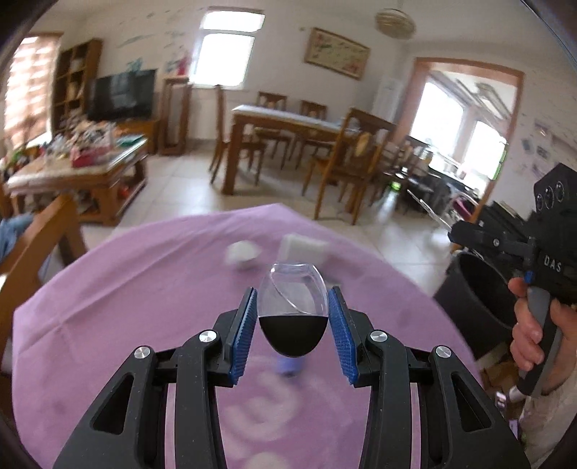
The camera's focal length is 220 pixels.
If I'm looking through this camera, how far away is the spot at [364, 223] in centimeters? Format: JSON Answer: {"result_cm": 210}
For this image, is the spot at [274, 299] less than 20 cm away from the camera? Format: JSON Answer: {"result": true}
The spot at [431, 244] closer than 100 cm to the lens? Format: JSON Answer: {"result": false}
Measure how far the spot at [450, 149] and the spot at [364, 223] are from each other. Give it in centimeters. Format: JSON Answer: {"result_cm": 327}
